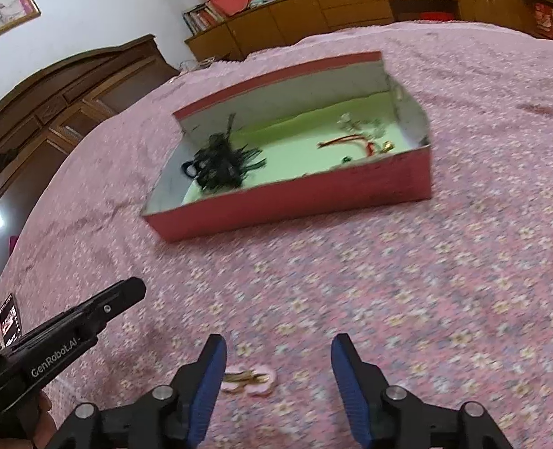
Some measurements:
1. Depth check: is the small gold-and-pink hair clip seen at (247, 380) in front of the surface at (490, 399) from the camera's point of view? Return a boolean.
False
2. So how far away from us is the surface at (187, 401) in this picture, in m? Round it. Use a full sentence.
The distance from the camera to the surface at (187, 401) is 0.07m.
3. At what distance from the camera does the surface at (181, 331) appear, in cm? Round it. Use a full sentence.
From the lens, the surface at (181, 331) is about 21cm away.
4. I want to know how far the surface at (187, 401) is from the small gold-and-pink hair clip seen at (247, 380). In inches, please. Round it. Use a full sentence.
The distance from the surface at (187, 401) to the small gold-and-pink hair clip seen at (247, 380) is 4in.
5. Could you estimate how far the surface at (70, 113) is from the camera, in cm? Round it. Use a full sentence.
From where the picture was taken, the surface at (70, 113) is about 99cm away.
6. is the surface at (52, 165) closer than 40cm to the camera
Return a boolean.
False
